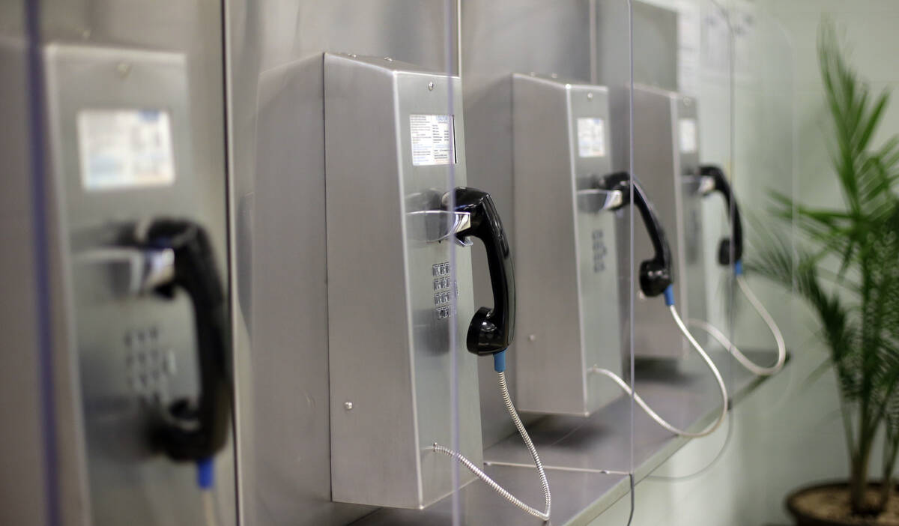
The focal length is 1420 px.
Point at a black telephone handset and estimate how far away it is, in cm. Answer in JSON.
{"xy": [211, 341], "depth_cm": 131.0}
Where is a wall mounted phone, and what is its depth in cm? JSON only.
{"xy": [406, 287], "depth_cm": 151.9}
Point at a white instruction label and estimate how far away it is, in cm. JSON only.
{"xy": [125, 148], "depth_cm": 124.6}
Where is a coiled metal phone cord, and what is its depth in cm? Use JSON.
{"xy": [655, 413], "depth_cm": 217.0}
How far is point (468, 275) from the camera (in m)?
1.653
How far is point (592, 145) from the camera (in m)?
1.968
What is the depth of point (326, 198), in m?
1.566
